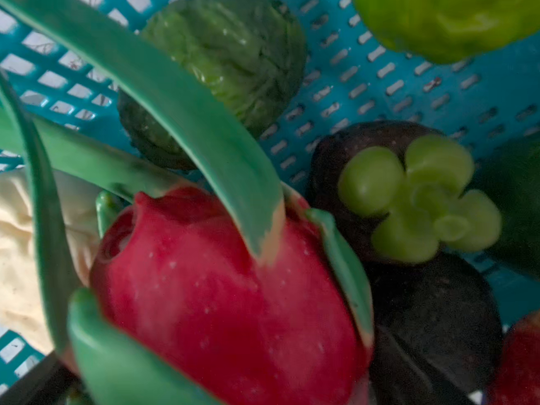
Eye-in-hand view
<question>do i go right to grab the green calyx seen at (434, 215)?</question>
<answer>Yes.</answer>
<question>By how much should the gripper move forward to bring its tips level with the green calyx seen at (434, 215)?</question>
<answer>About 1.3 cm.</answer>
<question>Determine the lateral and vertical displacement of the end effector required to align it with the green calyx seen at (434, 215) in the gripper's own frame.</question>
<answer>Right: 6.3 cm; up: 4.2 cm.</answer>
